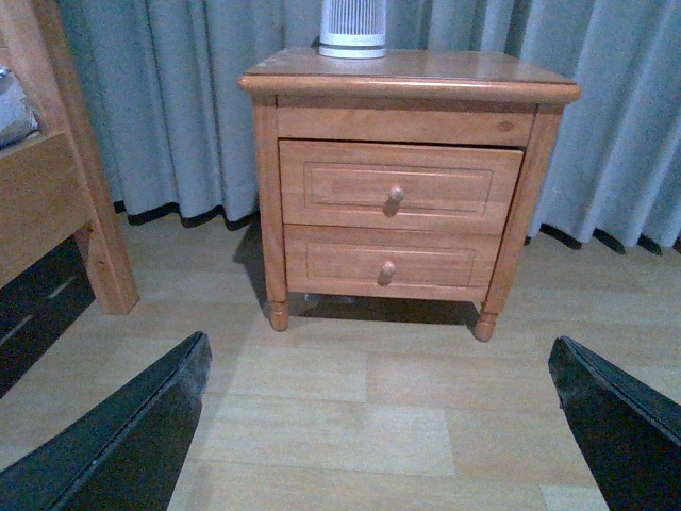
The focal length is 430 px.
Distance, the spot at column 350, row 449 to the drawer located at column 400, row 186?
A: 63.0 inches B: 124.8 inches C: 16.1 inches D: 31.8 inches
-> C
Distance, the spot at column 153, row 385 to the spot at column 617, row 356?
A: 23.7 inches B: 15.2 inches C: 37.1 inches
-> C
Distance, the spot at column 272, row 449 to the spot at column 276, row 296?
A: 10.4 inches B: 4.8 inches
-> A
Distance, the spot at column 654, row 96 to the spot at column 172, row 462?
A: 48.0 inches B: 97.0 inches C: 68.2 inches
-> A
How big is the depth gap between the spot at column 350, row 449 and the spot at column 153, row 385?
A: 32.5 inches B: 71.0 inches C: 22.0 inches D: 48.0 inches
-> C
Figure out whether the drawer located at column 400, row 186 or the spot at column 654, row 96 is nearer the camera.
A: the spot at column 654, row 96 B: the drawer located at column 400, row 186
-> B
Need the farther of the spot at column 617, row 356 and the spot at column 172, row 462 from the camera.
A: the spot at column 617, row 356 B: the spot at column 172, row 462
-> A
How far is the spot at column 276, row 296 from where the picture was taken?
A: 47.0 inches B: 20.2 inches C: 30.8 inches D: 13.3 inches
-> C
